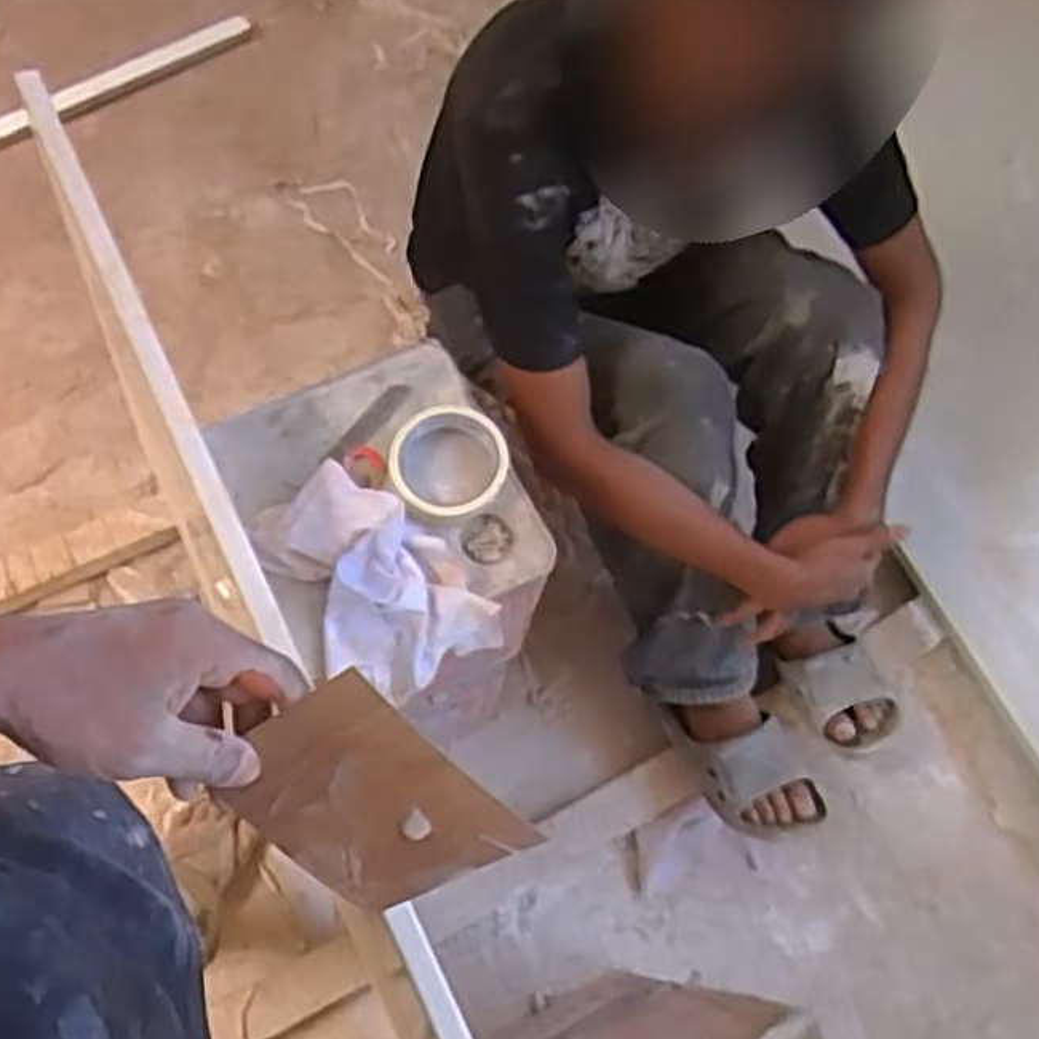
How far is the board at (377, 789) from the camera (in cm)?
43.4
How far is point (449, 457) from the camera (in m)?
0.81
